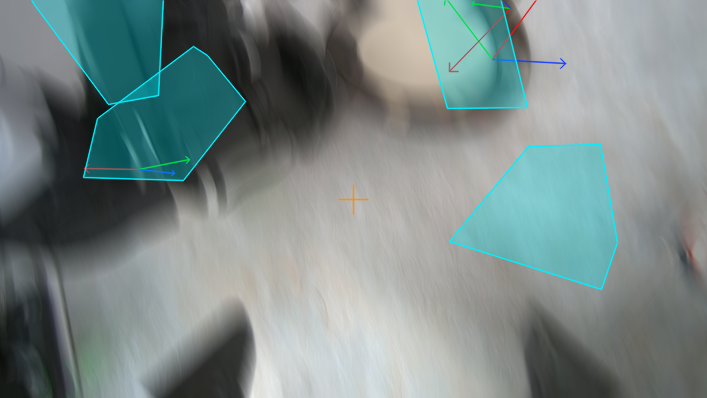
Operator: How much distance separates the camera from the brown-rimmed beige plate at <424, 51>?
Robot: The camera's distance to the brown-rimmed beige plate at <424, 51> comes out to 36.9 cm.
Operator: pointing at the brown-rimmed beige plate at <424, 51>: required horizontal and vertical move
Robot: Aiming the tool tip at the brown-rimmed beige plate at <424, 51> without moving forward requires 5.8 cm right and 2.4 cm up.
